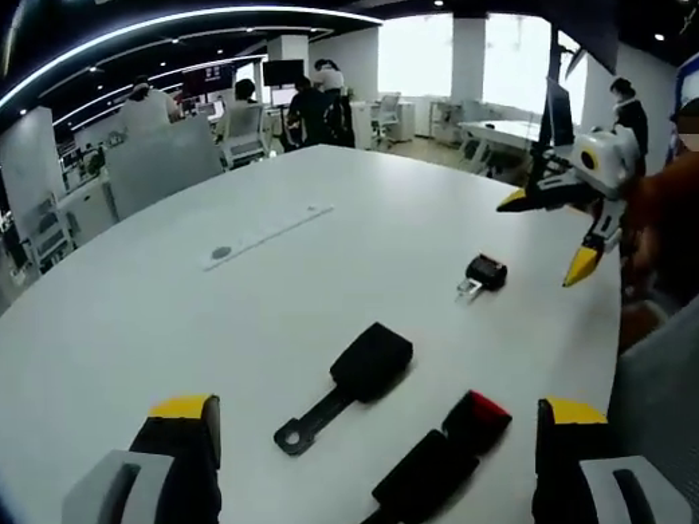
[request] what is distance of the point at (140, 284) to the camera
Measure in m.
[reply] 0.413 m
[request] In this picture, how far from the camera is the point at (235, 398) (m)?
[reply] 0.252 m
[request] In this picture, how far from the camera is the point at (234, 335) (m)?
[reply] 0.322 m
